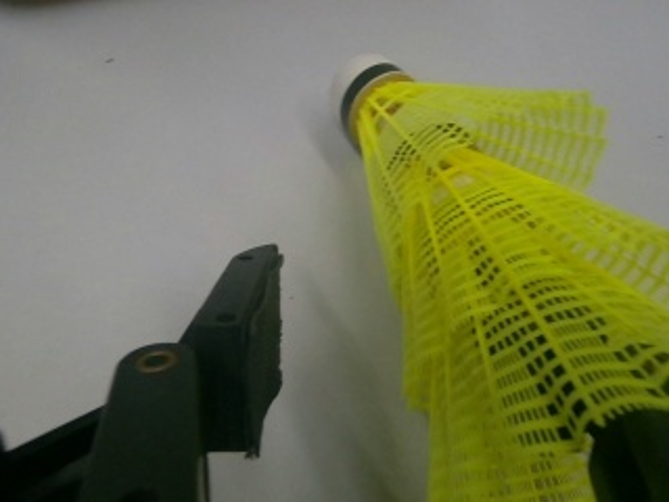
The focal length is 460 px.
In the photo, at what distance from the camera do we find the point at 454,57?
0.607 feet

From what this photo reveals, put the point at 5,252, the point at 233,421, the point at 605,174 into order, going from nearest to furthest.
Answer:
the point at 233,421 < the point at 5,252 < the point at 605,174

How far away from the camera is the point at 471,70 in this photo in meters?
0.182

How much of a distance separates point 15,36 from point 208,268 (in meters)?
0.131

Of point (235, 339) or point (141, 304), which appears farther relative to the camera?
point (141, 304)

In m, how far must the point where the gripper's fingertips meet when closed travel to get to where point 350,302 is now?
0.018

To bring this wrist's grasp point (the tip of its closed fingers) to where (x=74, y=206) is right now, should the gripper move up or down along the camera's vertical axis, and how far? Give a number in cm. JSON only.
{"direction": "up", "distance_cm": 2.0}

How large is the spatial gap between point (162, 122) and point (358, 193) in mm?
73

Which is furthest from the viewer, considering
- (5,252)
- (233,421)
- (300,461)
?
(5,252)

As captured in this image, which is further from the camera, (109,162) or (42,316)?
(109,162)

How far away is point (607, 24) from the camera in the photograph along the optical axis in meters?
0.204

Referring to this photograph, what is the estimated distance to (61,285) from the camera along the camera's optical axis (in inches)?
4.92

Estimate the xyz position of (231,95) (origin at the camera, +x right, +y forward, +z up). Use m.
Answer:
(-0.038, 0.166, 0.057)

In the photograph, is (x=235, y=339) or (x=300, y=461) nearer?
(x=235, y=339)

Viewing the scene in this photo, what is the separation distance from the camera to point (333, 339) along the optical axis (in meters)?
0.122

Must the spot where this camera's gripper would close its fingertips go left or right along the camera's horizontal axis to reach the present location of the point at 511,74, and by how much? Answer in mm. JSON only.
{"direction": "right", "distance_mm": 62}

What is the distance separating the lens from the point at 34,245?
0.429 feet

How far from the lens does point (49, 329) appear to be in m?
0.119

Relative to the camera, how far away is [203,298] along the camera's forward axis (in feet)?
0.412

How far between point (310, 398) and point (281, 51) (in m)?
0.134

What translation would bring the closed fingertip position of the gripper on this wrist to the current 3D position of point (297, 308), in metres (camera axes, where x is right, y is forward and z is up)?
(-0.020, 0.014, -0.009)

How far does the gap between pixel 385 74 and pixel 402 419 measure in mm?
96

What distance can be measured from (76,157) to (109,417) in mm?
121

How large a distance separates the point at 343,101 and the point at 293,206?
0.036 m

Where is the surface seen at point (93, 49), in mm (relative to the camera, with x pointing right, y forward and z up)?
(-93, 174, 78)

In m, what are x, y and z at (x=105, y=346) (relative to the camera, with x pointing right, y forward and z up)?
(-0.059, 0.117, -0.025)

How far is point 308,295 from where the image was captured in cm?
12.8
